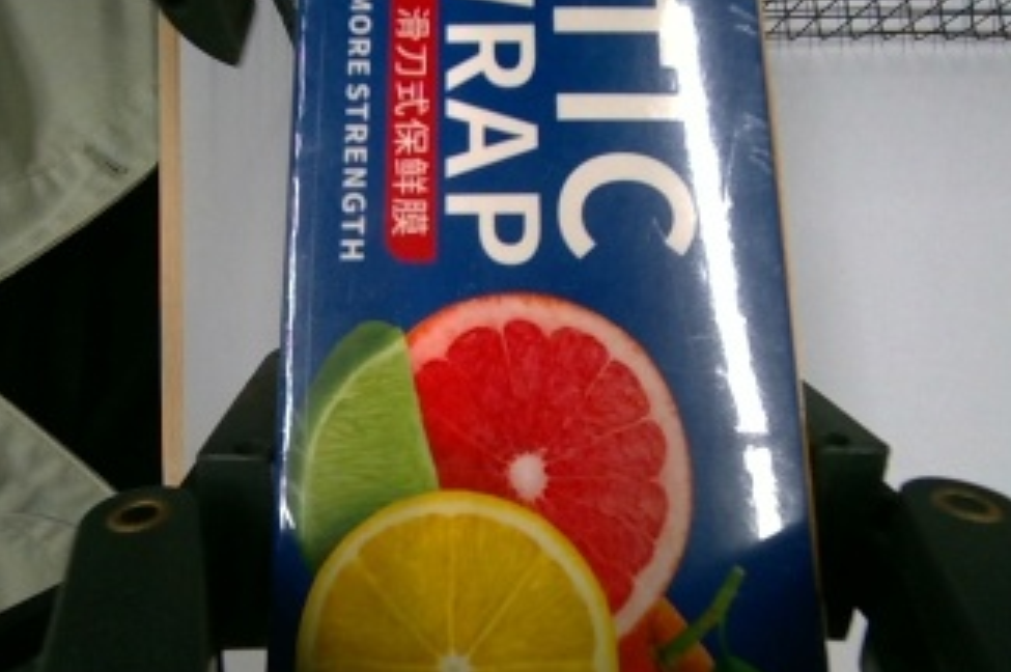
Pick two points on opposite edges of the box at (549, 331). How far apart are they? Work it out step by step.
Physical size: about 4.6 cm
Edge pixels: (284, 331), (788, 331)
Size in pixels = 788 - 284 = 504 px
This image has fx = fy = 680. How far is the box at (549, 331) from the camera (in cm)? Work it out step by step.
Distance = focal length * physical size / size in pixels = 680 * 4.6 / 504 = 6.2 cm
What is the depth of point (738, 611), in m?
0.058
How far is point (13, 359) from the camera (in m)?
0.302
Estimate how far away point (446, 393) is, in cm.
6.0
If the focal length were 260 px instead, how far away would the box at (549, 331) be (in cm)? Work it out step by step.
Distance = focal length * physical size / size in pixels = 260 * 4.6 / 504 = 2.4 cm
